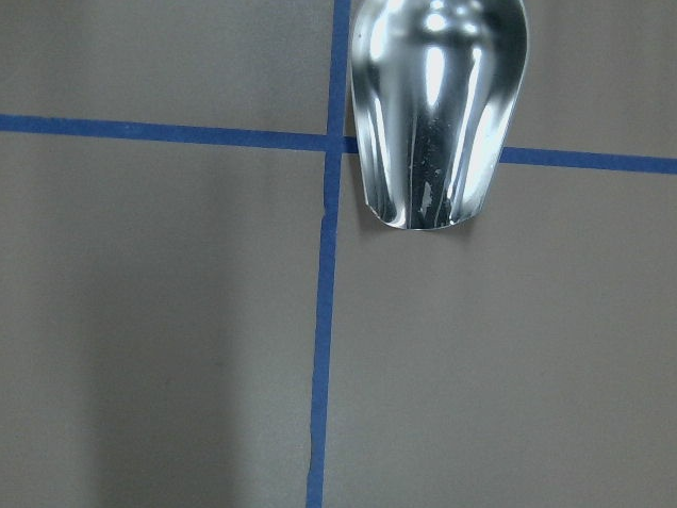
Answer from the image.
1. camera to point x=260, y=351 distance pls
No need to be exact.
305mm
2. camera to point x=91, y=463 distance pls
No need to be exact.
301mm
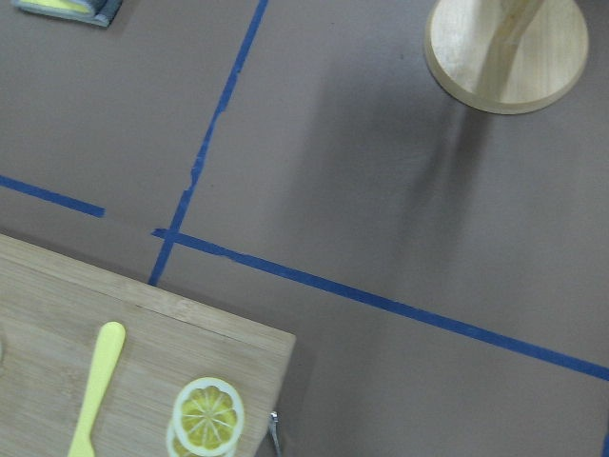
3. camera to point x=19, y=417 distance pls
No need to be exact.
371mm
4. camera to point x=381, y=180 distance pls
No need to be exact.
405mm
